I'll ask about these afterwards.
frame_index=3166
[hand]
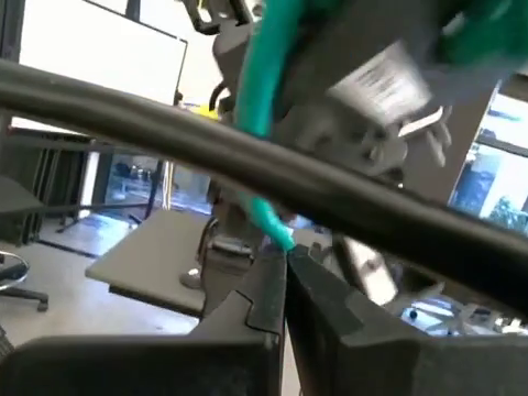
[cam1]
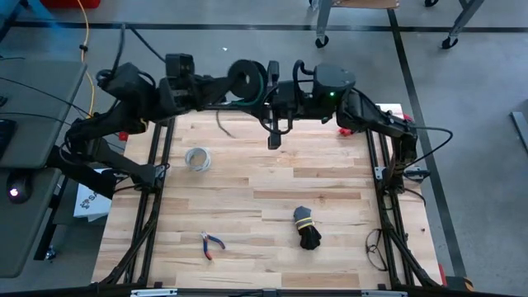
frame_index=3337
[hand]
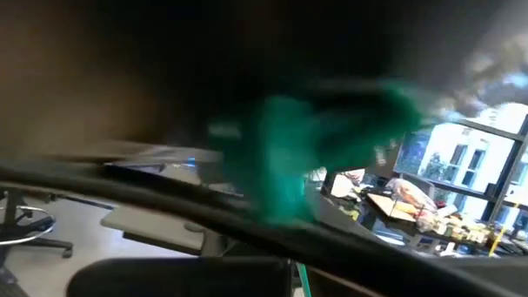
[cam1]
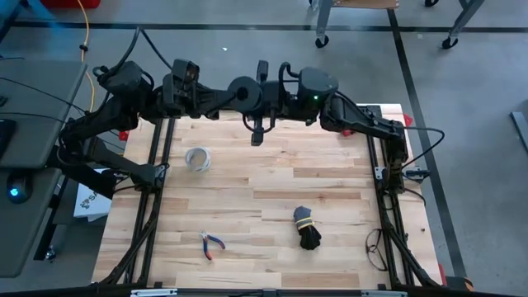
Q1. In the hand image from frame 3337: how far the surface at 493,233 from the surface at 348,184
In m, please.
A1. roughly 1.24 m

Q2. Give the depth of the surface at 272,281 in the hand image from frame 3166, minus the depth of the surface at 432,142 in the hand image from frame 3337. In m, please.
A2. -3.45 m

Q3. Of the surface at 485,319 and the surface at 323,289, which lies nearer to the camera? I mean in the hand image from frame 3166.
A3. the surface at 323,289

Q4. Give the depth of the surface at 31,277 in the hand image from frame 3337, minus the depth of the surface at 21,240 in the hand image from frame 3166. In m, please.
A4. -0.88 m

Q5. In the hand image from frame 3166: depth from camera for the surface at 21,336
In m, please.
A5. roughly 1.75 m

